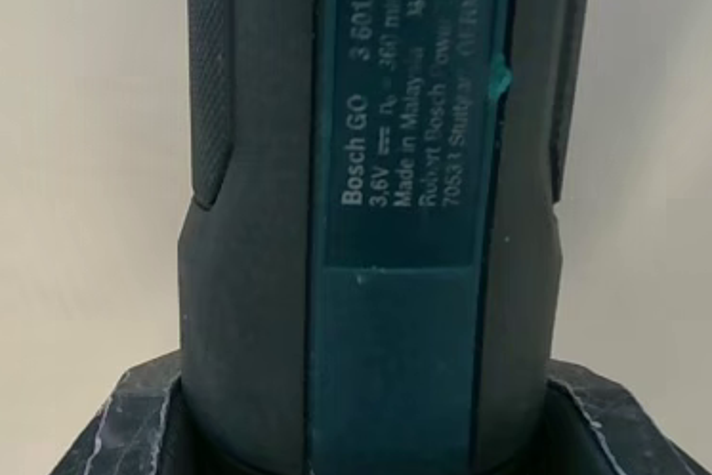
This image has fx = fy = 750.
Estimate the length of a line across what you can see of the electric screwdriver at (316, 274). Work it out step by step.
Physical size ≈ 3.6 cm
Opposite edges: (179, 273), (557, 278)
Apparent size = √((557 - 179)² + (278 - 273)²) = 378 px
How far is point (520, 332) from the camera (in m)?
0.068
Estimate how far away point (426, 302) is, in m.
0.063
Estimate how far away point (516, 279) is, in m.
0.066
